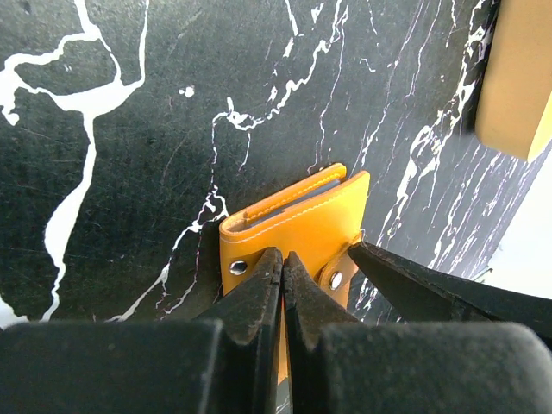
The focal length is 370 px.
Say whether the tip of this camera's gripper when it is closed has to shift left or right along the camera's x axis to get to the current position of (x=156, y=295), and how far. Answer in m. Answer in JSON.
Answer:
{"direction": "left", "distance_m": 0.043}

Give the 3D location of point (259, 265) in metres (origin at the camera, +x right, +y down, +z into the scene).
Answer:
(-0.005, 0.019, 0.122)

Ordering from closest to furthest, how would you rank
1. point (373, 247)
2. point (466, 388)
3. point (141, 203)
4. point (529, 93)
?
point (466, 388) < point (141, 203) < point (373, 247) < point (529, 93)

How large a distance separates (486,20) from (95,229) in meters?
0.232

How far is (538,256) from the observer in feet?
2.142

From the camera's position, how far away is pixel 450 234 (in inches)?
14.84

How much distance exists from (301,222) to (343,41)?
2.75 inches

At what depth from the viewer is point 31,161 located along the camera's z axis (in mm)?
83

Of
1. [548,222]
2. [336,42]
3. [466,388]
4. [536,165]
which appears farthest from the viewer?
[548,222]

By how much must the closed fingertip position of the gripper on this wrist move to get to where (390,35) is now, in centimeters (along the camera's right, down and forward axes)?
(4.6, -9.1, 0.5)

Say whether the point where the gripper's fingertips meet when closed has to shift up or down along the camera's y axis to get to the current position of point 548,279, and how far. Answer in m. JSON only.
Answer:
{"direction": "down", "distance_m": 0.110}

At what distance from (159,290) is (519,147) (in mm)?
247

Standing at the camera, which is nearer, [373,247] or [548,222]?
[373,247]

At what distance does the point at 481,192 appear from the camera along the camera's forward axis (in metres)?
0.390

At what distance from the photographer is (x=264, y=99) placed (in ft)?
0.400

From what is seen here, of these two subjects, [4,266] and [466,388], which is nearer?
[466,388]

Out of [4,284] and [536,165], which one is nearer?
[4,284]

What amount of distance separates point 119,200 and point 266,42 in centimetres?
6.3

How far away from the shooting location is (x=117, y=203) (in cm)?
10.3

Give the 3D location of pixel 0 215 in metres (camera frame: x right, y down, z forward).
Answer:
(-0.061, 0.002, 0.084)

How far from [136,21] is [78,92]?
2.1 centimetres

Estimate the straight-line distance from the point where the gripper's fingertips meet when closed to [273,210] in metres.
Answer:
0.018

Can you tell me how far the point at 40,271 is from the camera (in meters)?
0.096

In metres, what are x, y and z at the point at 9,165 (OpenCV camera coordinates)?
(-0.057, -0.009, 0.081)

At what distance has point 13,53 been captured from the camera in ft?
0.239

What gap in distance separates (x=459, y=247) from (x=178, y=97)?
16.52 inches

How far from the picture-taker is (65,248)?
0.098 meters
